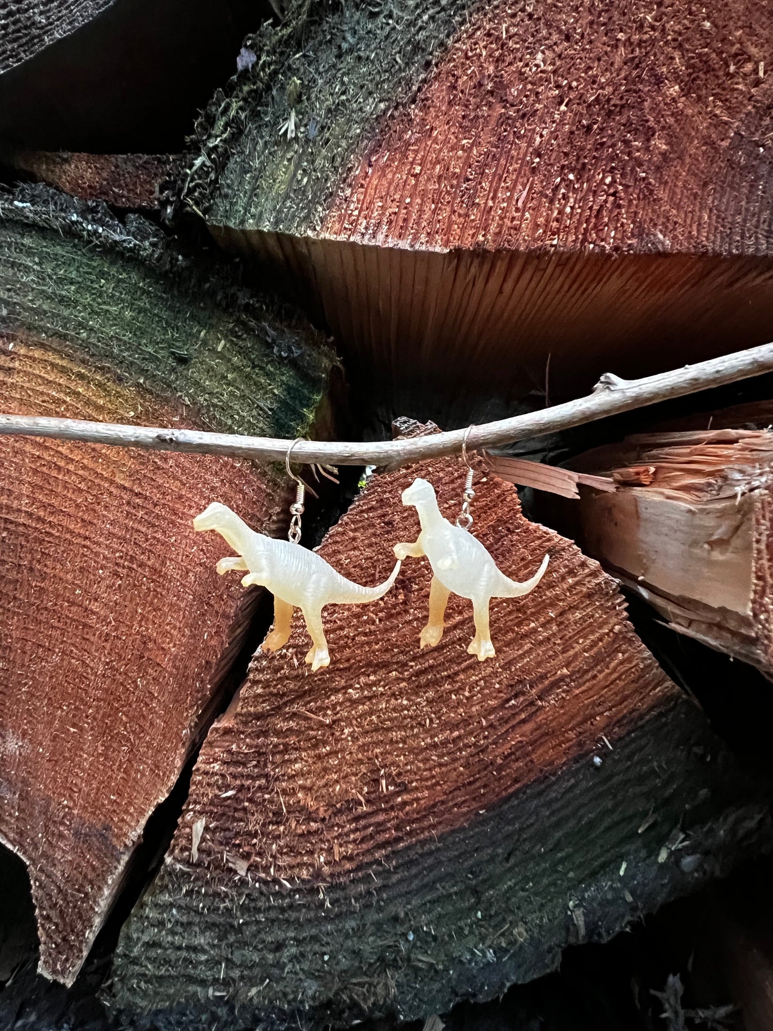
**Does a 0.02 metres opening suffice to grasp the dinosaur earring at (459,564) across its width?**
No.

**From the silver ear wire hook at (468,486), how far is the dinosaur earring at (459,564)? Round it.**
It's about 0.02 metres.

